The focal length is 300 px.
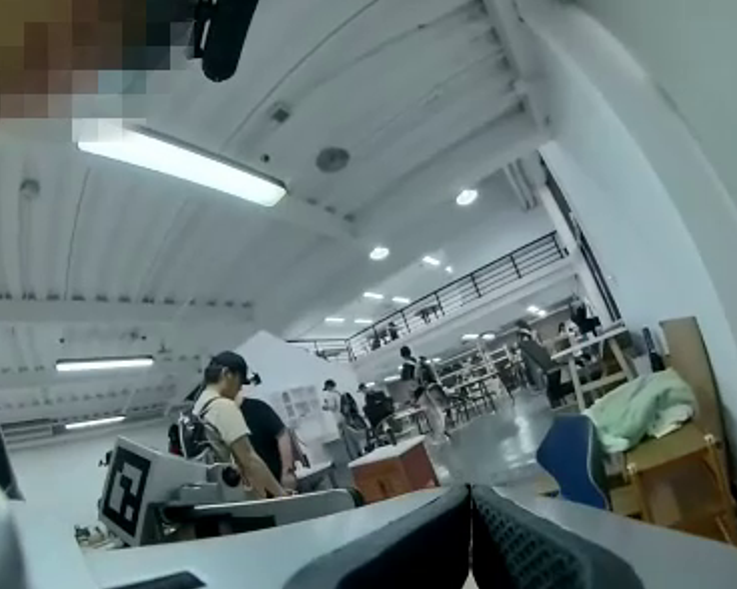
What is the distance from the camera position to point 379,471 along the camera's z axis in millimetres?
2270

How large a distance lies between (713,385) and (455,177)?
7.190 ft

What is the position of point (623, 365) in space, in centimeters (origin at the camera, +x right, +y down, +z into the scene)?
(165.9, 43.5, 149.3)

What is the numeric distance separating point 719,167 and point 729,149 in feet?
0.325

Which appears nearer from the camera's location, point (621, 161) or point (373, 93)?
point (621, 161)

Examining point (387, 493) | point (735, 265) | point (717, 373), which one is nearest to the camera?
point (735, 265)

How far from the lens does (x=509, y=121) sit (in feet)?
6.715

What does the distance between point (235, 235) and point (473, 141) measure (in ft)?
6.746

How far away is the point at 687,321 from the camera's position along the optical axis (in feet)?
2.608

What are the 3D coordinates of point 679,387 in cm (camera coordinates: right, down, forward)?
(103.6, 29.1, 64.0)

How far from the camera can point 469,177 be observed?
7.481 ft

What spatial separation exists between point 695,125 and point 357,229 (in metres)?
2.546

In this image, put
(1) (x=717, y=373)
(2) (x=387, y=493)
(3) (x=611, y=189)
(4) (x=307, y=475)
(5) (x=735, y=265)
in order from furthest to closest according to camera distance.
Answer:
1. (4) (x=307, y=475)
2. (2) (x=387, y=493)
3. (3) (x=611, y=189)
4. (1) (x=717, y=373)
5. (5) (x=735, y=265)

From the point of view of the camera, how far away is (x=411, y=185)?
254.6cm

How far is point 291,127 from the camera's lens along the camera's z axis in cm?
186.4

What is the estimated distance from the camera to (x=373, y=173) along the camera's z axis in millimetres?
2429

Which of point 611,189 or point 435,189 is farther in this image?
point 435,189

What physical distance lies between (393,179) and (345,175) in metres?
0.410

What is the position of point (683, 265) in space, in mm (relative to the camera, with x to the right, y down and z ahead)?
(1079, -159, 705)

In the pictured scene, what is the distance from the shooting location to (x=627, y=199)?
105.1cm

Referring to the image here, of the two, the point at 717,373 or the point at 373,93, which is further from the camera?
the point at 373,93

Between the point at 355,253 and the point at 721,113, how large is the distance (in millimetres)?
2840

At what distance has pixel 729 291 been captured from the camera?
492 mm
